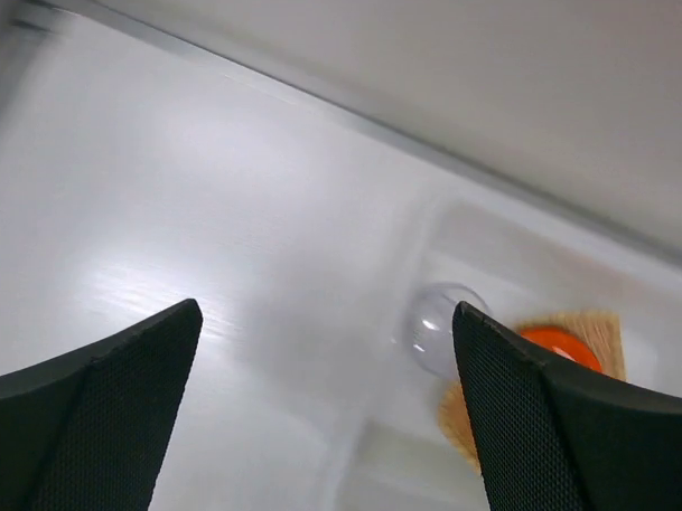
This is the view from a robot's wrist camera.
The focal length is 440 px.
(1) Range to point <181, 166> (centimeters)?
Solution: 45.9 centimeters
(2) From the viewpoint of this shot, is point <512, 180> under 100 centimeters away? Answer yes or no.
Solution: Yes
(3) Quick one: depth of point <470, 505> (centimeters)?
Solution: 46.0 centimeters
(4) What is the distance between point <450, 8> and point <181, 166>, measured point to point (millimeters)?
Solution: 298 millimeters
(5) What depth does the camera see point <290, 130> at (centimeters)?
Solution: 48.3 centimeters
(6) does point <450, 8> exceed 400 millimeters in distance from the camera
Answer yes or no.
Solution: No
